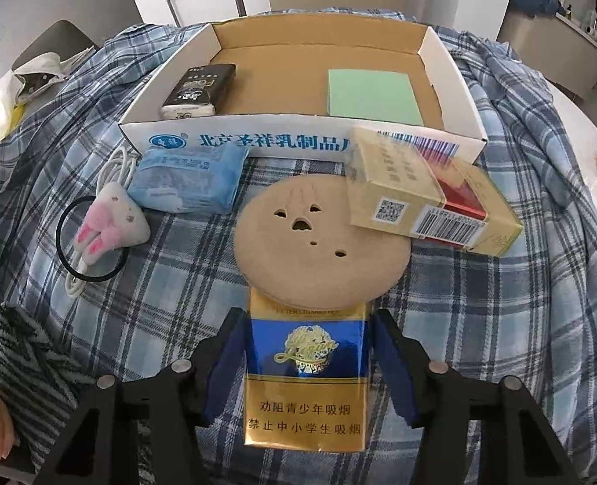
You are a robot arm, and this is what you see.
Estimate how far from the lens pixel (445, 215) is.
About 9.7 centimeters
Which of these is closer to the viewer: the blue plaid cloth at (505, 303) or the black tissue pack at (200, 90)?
The blue plaid cloth
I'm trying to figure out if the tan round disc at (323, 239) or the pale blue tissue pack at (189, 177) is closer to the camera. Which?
The tan round disc
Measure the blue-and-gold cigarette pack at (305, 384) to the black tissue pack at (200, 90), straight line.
About 21.2 centimeters
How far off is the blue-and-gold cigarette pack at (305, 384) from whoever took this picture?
About 9.9 centimeters
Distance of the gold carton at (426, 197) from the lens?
About 9.4 centimeters
